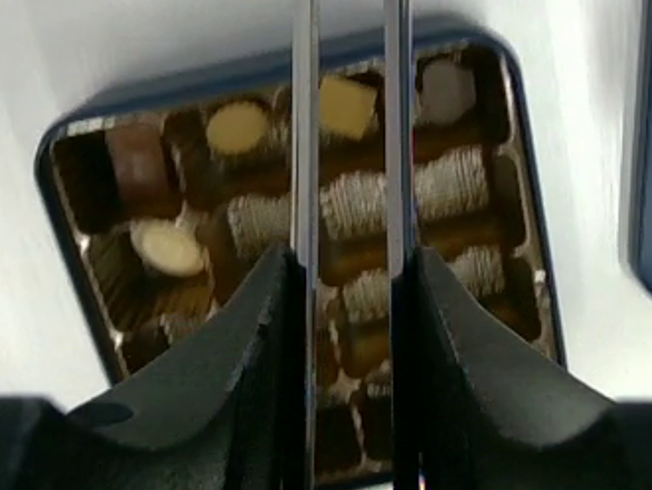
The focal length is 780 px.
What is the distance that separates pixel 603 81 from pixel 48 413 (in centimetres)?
33.4

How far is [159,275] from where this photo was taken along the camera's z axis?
0.348 meters

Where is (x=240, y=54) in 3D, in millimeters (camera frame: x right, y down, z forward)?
(-37, -81, 327)

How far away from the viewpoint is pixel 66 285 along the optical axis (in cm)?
36.8

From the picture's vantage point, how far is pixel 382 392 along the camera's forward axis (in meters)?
0.344

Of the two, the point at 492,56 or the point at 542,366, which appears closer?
the point at 542,366

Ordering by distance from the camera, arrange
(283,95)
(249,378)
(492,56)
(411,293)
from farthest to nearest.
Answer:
(283,95)
(492,56)
(411,293)
(249,378)

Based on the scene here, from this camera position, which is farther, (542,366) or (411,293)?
(411,293)

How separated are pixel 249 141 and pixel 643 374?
22.8 centimetres

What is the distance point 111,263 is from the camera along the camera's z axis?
0.326m

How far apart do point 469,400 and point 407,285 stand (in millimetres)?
44

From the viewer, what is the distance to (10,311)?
0.373 meters

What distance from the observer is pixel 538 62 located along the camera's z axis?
1.076 ft

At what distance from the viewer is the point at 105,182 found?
32.0 cm

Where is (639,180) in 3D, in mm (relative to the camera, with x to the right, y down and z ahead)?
(143, -29, 346)

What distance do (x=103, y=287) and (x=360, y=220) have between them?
0.109 metres

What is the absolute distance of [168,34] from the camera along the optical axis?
324 mm

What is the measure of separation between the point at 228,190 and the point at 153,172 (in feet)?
0.120

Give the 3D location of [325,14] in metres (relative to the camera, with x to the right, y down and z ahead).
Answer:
(0.000, -0.097, 0.321)

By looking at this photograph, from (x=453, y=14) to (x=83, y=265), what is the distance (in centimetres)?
18.1

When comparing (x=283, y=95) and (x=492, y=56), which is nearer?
(x=492, y=56)

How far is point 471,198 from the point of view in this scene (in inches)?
13.50

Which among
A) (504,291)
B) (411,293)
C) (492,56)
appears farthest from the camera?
(504,291)
